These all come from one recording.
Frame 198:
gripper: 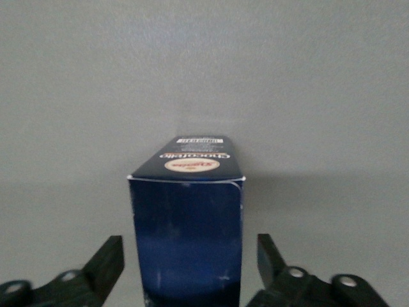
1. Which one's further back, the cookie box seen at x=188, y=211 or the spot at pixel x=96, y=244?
the spot at pixel x=96, y=244
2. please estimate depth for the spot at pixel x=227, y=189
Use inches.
3.6 inches
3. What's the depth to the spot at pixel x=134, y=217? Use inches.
3.8 inches
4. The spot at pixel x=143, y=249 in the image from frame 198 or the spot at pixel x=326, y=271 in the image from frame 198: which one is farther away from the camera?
the spot at pixel x=326, y=271 in the image from frame 198
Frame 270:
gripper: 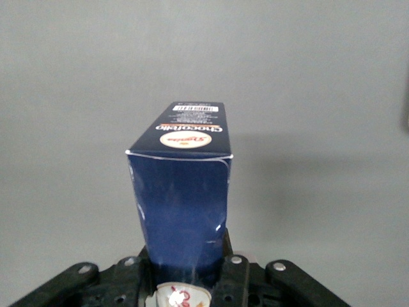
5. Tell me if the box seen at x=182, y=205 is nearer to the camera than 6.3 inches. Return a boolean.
true
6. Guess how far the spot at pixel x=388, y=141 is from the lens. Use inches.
15.3 inches
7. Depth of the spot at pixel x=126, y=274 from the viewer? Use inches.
4.1 inches
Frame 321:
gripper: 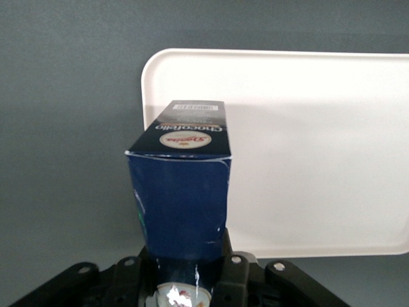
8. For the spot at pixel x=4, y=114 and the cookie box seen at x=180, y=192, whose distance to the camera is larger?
the spot at pixel x=4, y=114
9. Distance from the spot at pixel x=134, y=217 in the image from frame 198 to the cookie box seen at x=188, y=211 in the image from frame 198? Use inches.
0.8 inches
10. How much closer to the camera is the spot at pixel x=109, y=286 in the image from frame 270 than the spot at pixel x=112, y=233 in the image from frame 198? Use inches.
4.2 inches
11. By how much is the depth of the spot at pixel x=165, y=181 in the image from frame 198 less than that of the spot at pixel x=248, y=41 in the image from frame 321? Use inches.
4.8 inches
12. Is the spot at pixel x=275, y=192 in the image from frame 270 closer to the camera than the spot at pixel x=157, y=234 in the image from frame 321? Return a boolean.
false
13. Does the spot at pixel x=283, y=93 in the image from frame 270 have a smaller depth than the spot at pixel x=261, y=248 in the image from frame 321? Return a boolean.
false
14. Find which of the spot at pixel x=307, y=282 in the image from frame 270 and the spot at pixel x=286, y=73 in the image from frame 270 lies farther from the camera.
the spot at pixel x=286, y=73 in the image from frame 270
